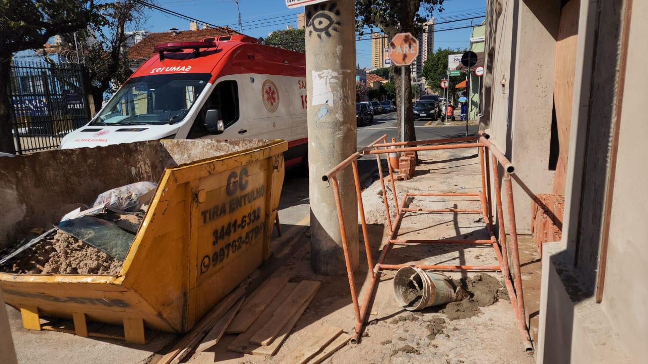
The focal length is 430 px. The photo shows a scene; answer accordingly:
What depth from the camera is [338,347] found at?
137 inches

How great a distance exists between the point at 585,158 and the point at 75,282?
10.7 ft

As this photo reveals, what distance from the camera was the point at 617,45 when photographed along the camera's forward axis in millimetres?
1808

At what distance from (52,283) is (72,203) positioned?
2268 millimetres

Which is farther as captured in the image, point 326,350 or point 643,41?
point 326,350

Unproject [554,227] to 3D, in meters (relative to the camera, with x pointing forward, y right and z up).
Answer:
(3.96, 2.11, -0.42)

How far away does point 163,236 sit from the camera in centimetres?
324

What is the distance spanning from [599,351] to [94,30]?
1709 cm

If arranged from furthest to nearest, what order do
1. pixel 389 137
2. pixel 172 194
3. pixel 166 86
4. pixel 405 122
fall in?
pixel 389 137 → pixel 405 122 → pixel 166 86 → pixel 172 194

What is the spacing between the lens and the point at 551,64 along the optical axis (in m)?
5.03

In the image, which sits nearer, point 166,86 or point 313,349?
point 313,349

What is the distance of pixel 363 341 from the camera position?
3568 millimetres

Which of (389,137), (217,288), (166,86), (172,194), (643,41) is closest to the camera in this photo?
(643,41)

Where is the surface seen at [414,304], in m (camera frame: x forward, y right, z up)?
(4.00, 0.84, -1.14)

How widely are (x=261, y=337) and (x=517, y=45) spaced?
14.5ft

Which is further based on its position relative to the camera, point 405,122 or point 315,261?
point 405,122

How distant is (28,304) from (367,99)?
6567 cm

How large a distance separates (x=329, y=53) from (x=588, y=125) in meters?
2.95

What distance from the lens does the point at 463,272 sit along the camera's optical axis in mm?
4594

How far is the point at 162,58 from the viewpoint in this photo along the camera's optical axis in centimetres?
863

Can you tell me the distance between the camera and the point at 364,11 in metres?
12.9

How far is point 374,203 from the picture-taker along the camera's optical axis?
7.78m

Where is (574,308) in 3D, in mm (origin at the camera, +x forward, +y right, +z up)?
(1971, 1140, -578)
